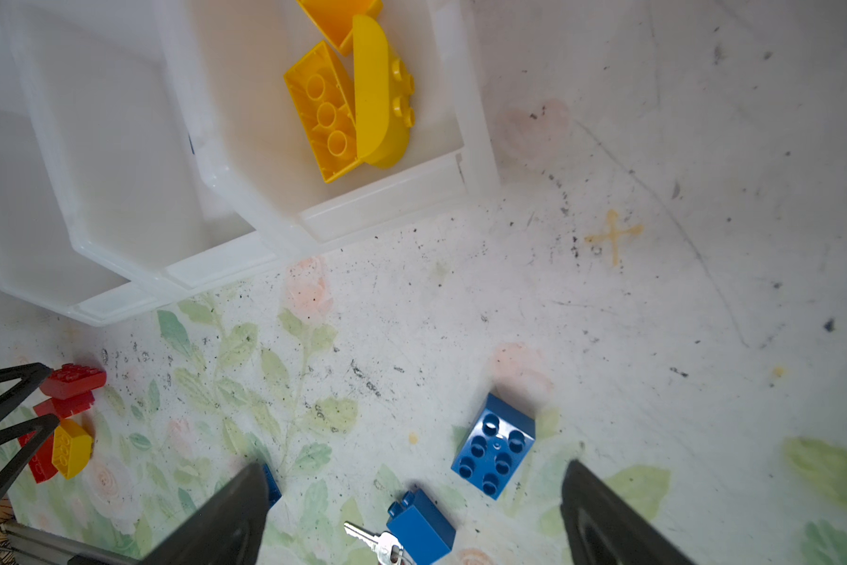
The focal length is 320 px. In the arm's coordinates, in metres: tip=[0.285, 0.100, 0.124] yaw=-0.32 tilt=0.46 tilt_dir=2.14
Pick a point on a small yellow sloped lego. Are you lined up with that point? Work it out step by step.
Small yellow sloped lego: pixel (386, 116)
Spot straight below the gripper: (480, 349)
Gap right in the image ≈ -0.046 m
Gap up in the image ≈ 0.121 m
Image right, in the arm's axes = (cos(yaw), sin(yaw)) = (cos(-0.32), sin(-0.32)) = (0.949, -0.315)
Image up, in the arm's axes = (-sin(yaw), cos(yaw)) = (0.315, 0.949)
Move = gap right * image right + gap up * image up = -0.046 * (0.949, -0.315) + 0.121 * (0.315, 0.949) = (-0.006, 0.129) m
New position = tip + move = (0.285, 0.100) + (-0.006, 0.129) = (0.279, 0.229) m
Distance to move = sqrt((-0.006)^2 + 0.129^2) = 0.129 m
Lined up (within 0.02 m)? 0.129 >= 0.02, so no
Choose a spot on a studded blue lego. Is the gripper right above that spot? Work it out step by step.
Studded blue lego: pixel (502, 436)
Spot straight below the gripper: (480, 349)
Gap right in the image ≈ 0.018 m
Gap up in the image ≈ -0.041 m
Image right, in the arm's axes = (cos(yaw), sin(yaw)) = (cos(-0.32), sin(-0.32)) = (0.949, -0.315)
Image up, in the arm's axes = (-sin(yaw), cos(yaw)) = (0.315, 0.949)
Move = gap right * image right + gap up * image up = 0.018 * (0.949, -0.315) + (-0.041) * (0.315, 0.949) = (0.004, -0.045) m
New position = tip + move = (0.285, 0.100) + (0.004, -0.045) = (0.289, 0.055) m
Distance to move = sqrt(0.004^2 + (-0.045)^2) = 0.045 m
Lined up (within 0.02 m)? 0.045 >= 0.02, so no
